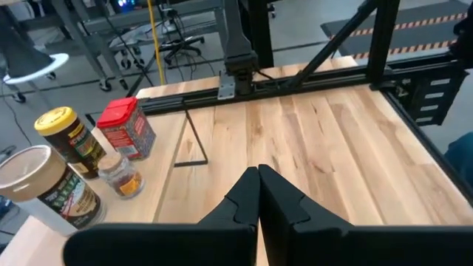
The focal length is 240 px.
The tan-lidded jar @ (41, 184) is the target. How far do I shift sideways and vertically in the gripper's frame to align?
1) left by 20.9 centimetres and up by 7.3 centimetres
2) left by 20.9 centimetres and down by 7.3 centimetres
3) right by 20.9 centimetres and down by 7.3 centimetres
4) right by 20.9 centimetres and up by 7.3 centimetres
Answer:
2) left by 20.9 centimetres and down by 7.3 centimetres
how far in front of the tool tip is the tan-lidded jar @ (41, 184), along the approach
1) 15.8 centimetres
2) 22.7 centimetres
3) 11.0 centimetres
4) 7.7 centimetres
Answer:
3) 11.0 centimetres
